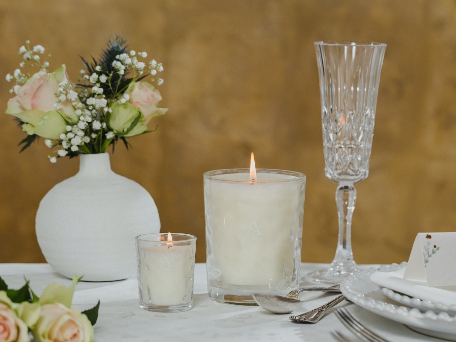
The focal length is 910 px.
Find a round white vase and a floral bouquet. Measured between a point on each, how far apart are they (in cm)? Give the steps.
Round white vase: pixel (94, 223), depth ≈ 86.2 cm
Floral bouquet: pixel (85, 101), depth ≈ 88.2 cm
Offset across the image ≈ 11.8 cm
Depth offset = 88.2 - 86.2 = 2.0 cm
Straight-line distance = sqrt(offset across the image^2 + depth offset^2) = sqrt(11.8^2 + 2.0^2) = 12.0 cm
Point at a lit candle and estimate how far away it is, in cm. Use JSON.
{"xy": [253, 229], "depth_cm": 77.6}
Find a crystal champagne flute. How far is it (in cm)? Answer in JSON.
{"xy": [347, 132], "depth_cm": 90.6}
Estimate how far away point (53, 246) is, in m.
0.87
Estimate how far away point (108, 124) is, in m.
0.88
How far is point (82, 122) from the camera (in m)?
0.85
